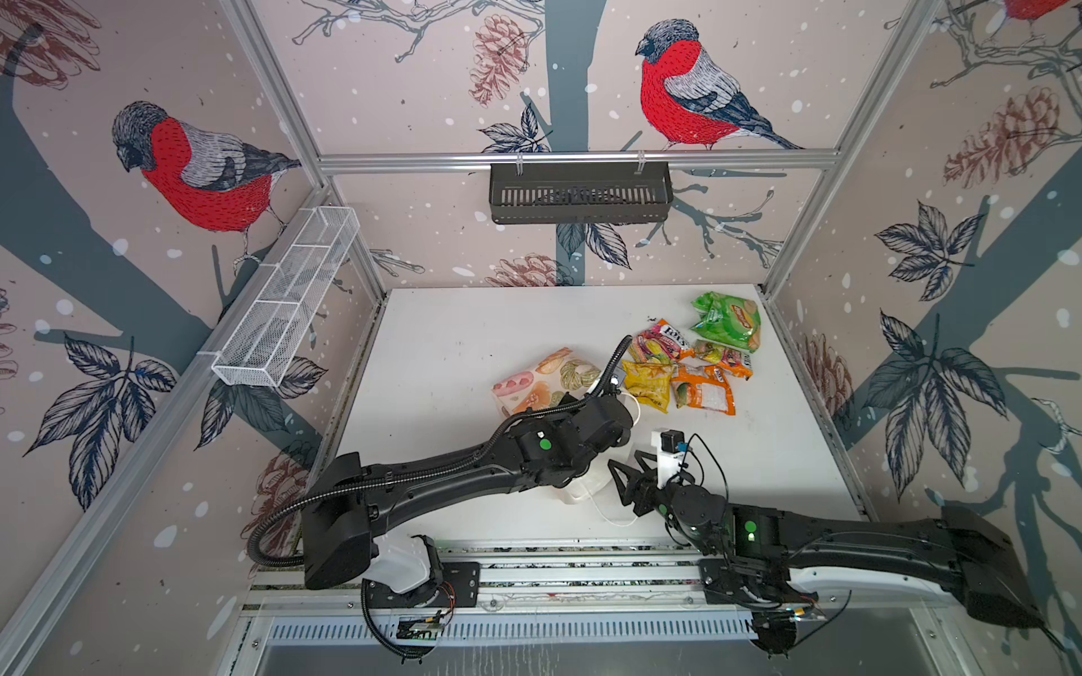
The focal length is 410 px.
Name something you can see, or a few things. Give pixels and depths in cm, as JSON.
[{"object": "orange Fox's candy packet", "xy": [707, 387], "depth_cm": 97.4}, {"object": "green snack packet", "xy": [734, 320], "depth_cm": 104.3}]
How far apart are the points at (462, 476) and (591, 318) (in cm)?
73.6
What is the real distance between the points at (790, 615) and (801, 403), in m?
0.467
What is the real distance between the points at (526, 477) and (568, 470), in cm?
7.0
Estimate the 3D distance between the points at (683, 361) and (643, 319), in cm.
17.0
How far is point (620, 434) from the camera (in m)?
0.551
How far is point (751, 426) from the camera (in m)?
0.946
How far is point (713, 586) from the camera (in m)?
0.735
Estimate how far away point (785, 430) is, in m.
0.946
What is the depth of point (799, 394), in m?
1.008
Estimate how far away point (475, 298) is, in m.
1.234
